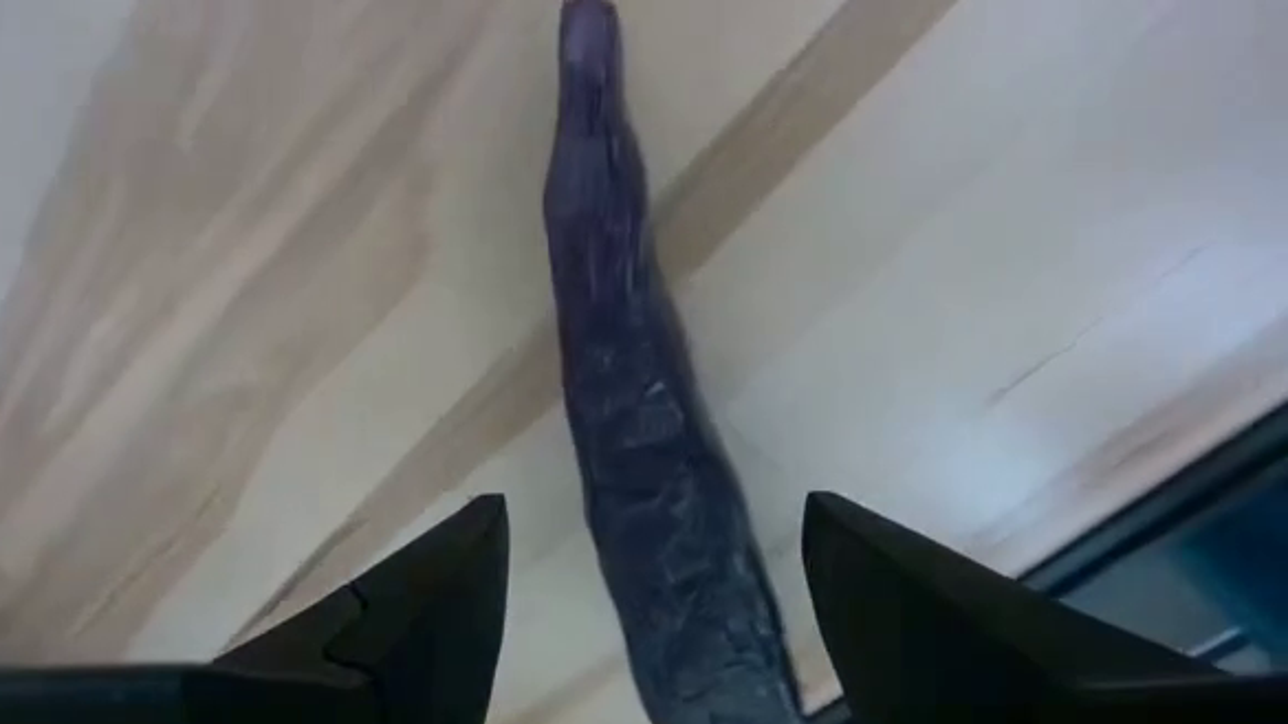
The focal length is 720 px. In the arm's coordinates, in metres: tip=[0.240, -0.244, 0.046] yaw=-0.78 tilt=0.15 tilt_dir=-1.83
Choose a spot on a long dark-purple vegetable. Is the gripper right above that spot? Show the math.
Long dark-purple vegetable: pixel (641, 441)
Spot straight below the gripper: (636, 445)
Error right in the picture ≈ 0.001 m
Error up in the picture ≈ 0.000 m
Picture right, in the arm's axes = (cos(yaw), sin(yaw)) = (cos(-0.78), sin(-0.78)) = (0.711, -0.703)
Picture up, in the arm's axes = (-sin(yaw), cos(yaw)) = (0.703, 0.711)
Move = error right × picture right + error up × picture up = 0.001 × (0.711, -0.703) + 0.000 × (0.703, 0.711) = (0.001, -0.001) m
Target = tip + move = (0.240, -0.244) + (0.001, -0.001) = (0.241, -0.245) m
Length of the move = √(0.001² + (-0.001)²) = 0.001 m
Lined up (within 0.02 m)? 0.001 < 0.02, so yes
